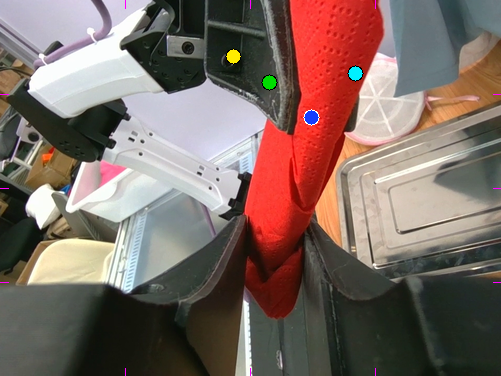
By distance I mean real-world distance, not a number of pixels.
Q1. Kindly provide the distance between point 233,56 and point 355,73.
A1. Around 8.1 cm.

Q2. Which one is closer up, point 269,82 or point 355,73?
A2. Point 355,73.

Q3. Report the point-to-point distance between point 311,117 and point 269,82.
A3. Around 2.8 cm.

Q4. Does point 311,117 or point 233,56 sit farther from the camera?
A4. Point 233,56.

